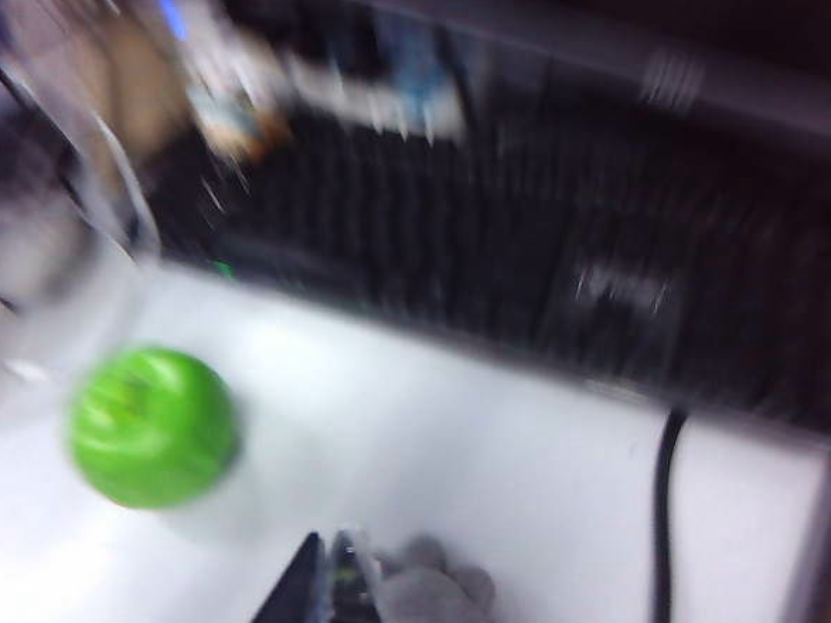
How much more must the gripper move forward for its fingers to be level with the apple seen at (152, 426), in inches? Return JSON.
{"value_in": 6.4}
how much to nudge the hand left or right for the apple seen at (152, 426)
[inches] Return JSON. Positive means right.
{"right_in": -4.2}
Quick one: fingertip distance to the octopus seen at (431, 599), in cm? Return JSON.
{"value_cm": 20.6}
